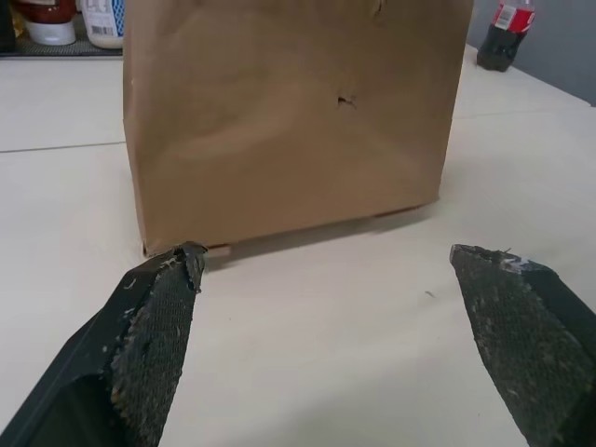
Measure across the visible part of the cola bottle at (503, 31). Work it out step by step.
Real size ≈ 5.7 cm
Edges: (490, 26), (521, 39)
Size in pixels = sqrt((521 - 490)^2 + (39 - 26)^2) = 34 px
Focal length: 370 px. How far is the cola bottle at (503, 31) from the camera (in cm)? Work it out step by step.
Depth = focal length * real size / size in pixels = 370 * 5.7 / 34 = 62.0 cm
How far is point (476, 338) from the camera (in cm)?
9.0
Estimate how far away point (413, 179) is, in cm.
26.1
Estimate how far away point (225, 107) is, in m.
0.184
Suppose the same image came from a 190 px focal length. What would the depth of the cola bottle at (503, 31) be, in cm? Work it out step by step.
Depth = focal length * real size / size in pixels = 190 * 5.7 / 34 = 31.9 cm
